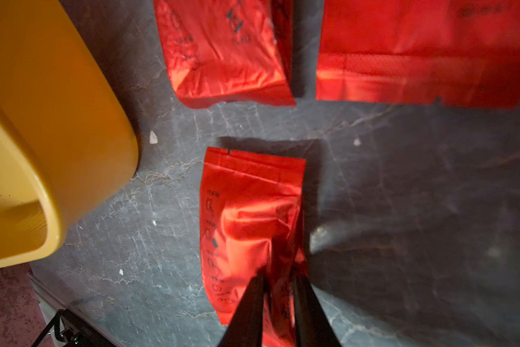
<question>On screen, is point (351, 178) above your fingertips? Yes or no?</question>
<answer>yes</answer>
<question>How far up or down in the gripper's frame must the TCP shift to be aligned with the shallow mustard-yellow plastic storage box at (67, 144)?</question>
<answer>up 0.058 meters</answer>
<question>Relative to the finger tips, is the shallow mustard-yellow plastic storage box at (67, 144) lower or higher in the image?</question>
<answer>higher</answer>
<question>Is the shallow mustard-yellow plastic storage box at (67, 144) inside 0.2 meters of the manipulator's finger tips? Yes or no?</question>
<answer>yes</answer>
